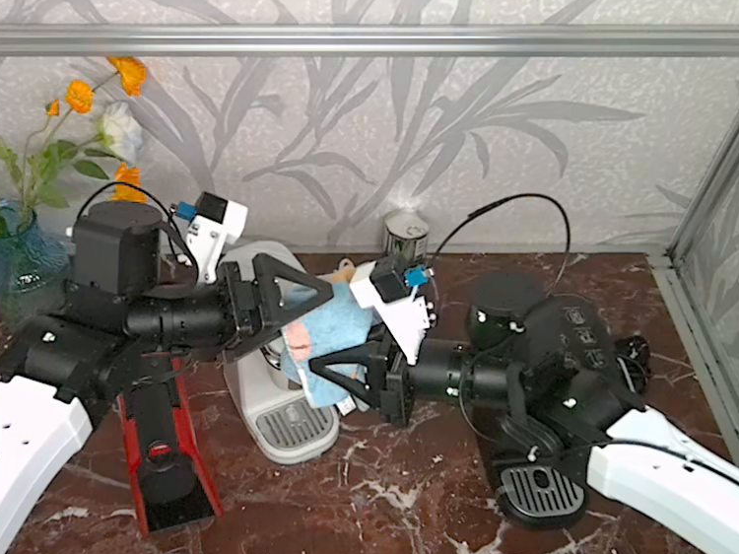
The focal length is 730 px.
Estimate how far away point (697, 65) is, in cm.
101.7
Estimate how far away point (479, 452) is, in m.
0.99
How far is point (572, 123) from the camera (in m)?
1.10
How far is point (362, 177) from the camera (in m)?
1.17
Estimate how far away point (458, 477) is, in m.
0.97
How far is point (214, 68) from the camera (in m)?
1.02
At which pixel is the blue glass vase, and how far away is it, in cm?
(15, 264), 105.1 cm
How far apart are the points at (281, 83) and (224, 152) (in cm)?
15.2
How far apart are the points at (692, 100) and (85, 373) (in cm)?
97.8
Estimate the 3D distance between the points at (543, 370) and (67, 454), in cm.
37.5
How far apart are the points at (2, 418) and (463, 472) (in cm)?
65.4
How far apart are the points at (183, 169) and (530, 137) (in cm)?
54.3
